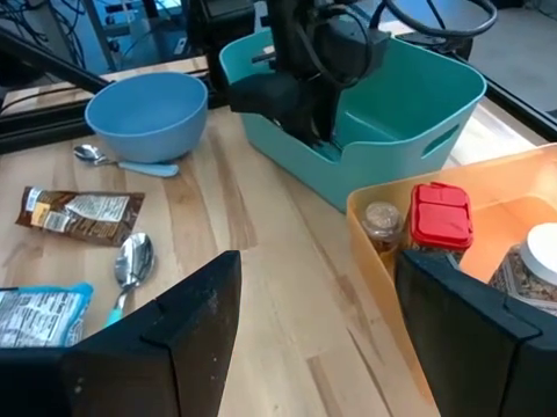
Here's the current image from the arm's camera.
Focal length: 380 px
Prompt: From this vantage point, how far off is the spot at pixel column 406, row 368 (meters)?
Response: approximately 0.301 metres

Prompt: Please report the distance between the lens and the spot at pixel column 414, row 206. Give it in meters.
Response: approximately 0.313 metres

Prompt: Say the depth of the spot at pixel column 93, row 247. Give it in meters.
Response: approximately 0.409 metres

Prompt: If you measured straight from the spot at pixel column 414, row 206 to the spot at pixel column 516, row 356 with a ruler, what would you get (meters)?
Response: approximately 0.268 metres

Prompt: What's the range from the camera to the spot at pixel column 493, row 328 (meters)?
Response: approximately 0.063 metres

Prompt: Which of the spot at pixel column 159, row 338 and the spot at pixel column 15, row 226 is at the greater distance from the camera?
Response: the spot at pixel column 15, row 226

Prompt: Camera-to-spot at pixel column 516, row 356 range (meters)?
Response: approximately 0.057 metres

